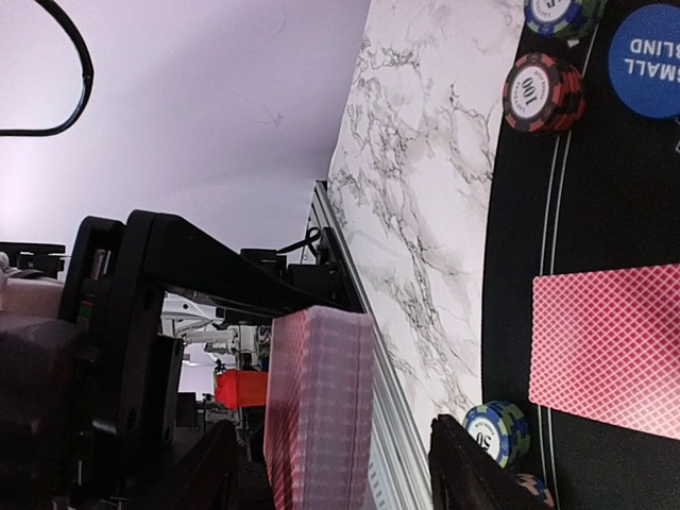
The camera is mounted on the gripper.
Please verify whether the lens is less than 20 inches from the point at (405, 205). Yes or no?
yes

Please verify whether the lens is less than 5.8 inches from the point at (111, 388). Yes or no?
yes

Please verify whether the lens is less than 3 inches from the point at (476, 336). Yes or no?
no

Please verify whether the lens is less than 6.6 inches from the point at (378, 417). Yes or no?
no

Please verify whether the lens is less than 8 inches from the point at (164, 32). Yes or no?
no

